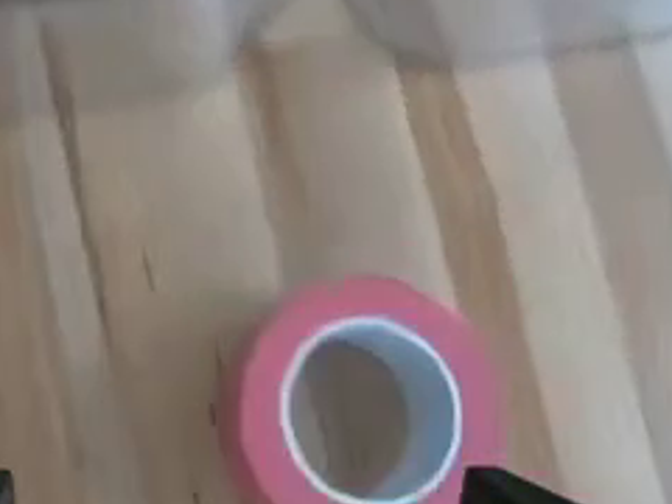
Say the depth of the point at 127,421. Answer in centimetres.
20
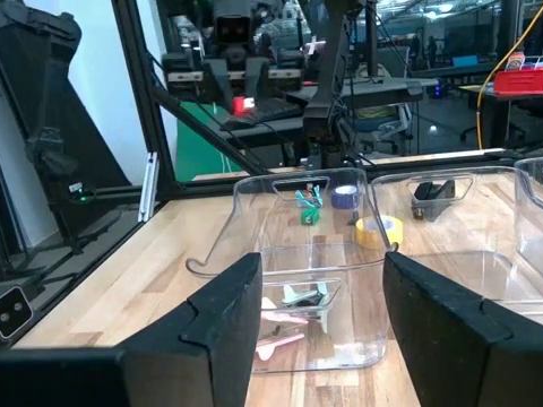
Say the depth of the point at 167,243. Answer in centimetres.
59
